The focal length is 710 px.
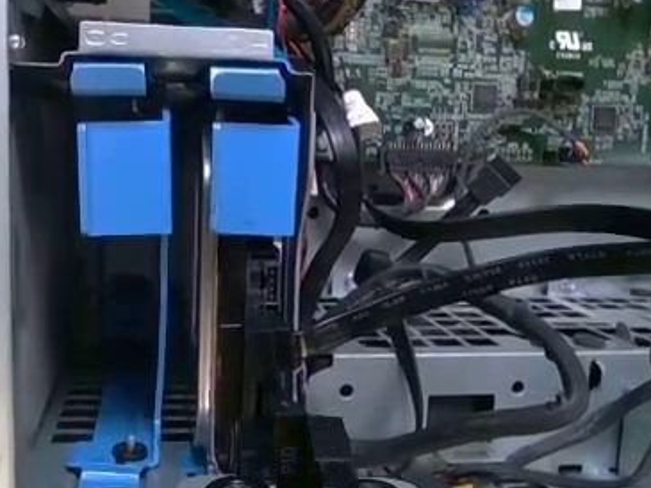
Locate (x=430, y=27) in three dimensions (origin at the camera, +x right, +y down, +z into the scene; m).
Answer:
(0.044, -0.093, 0.307)

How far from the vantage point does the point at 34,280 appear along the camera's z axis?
19.1 cm

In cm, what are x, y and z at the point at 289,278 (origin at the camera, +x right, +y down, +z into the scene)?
(-0.9, 0.8, 17.4)

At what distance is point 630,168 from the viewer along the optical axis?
35.2 centimetres

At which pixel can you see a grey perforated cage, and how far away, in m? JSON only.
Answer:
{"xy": [484, 369], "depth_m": 0.250}

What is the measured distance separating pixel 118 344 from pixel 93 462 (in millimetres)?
113

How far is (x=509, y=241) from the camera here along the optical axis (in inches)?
13.40

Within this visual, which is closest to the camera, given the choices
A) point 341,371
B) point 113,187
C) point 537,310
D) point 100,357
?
point 113,187

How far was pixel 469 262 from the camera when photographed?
1.022 feet

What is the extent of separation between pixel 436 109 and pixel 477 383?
0.406 ft

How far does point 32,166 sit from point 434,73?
19.1 cm

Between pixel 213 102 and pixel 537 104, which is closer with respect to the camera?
pixel 213 102

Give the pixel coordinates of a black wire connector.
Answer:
[300, 437]

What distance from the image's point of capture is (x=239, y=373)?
6.87 inches

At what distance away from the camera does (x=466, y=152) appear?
31.5 cm

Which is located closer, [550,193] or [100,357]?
[100,357]

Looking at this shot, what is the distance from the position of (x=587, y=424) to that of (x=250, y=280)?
15.1 centimetres

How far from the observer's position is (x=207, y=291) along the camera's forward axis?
0.171 metres

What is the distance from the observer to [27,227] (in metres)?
0.175

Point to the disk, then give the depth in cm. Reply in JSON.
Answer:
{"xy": [230, 309], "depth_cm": 17.1}
